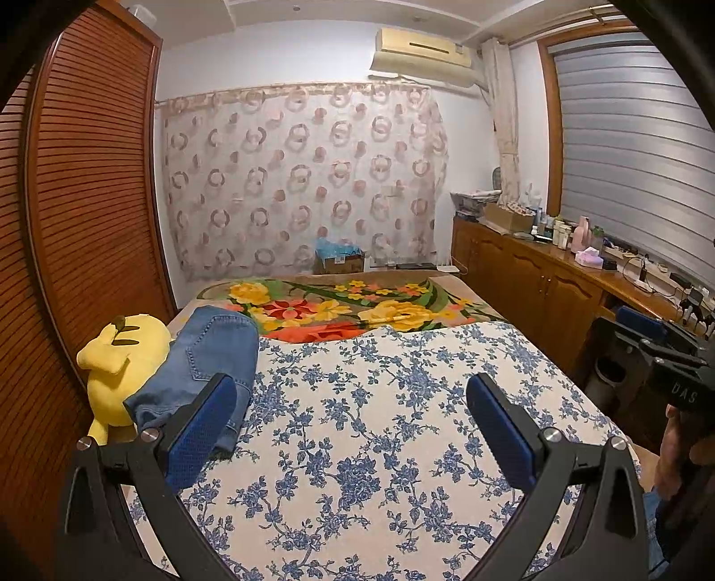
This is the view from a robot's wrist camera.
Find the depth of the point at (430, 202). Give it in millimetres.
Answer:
2028 mm
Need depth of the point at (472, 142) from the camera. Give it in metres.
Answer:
1.880 m
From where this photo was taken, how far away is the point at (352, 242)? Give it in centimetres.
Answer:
208.8 cm
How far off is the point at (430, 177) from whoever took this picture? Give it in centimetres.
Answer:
194.4 cm
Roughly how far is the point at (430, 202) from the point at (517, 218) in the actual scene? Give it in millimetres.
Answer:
736 mm
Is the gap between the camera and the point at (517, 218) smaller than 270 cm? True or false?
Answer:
True
